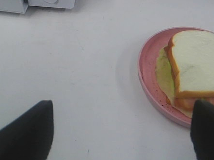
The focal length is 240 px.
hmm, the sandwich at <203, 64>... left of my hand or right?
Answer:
It's right for the sandwich at <203, 64>.
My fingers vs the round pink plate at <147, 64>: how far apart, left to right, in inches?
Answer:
About 1.9 inches right, I think.
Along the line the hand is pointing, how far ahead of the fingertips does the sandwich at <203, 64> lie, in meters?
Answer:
Something like 0.260 meters.
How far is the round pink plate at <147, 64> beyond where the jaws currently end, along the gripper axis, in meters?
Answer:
Around 0.301 meters forward.
